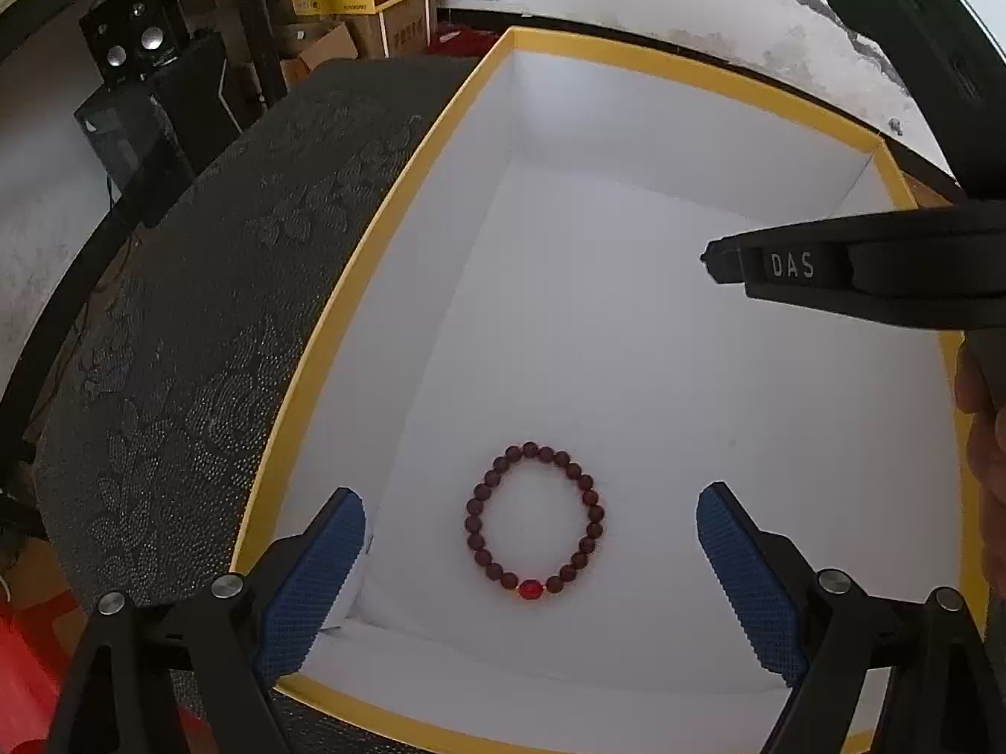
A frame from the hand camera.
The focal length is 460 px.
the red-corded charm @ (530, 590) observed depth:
18 cm
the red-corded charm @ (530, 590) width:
6 cm
